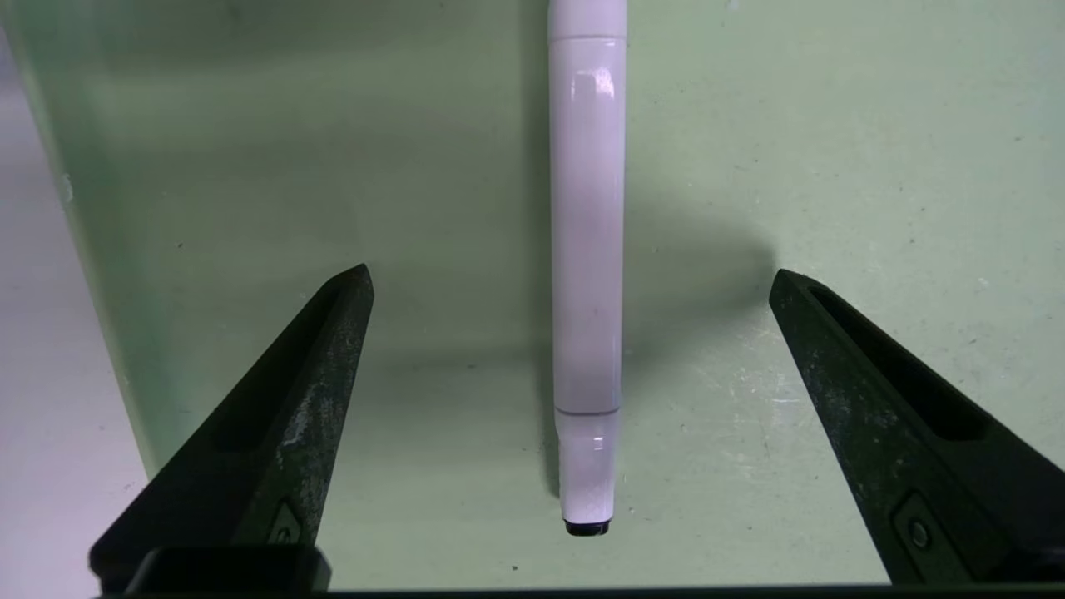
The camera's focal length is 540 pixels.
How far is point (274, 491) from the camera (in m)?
0.07
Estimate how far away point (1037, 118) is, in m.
0.12
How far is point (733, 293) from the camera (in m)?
0.13
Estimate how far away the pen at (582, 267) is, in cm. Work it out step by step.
Physical size ≈ 1.5 cm
Edges: (552, 267), (622, 267)
Apparent size = 622 - 552 = 70 px
Distance from the camera = focal length * physical size / apparent size = 540 * 1.5 / 70 = 11.6 cm
